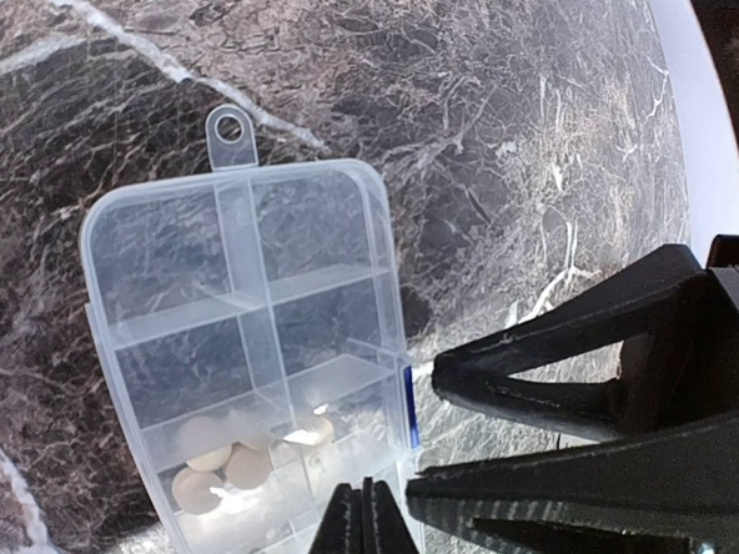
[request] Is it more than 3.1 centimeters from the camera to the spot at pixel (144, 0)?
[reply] Yes
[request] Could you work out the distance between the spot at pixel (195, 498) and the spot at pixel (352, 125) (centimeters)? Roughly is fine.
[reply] Roughly 11 centimeters
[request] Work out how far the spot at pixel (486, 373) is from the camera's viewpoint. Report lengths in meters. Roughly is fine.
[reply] Roughly 0.11 meters
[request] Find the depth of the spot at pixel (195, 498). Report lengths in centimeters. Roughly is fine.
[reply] Roughly 9 centimeters
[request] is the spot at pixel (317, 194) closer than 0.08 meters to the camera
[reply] No
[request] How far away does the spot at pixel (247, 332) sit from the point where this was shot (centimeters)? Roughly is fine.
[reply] Roughly 9 centimeters
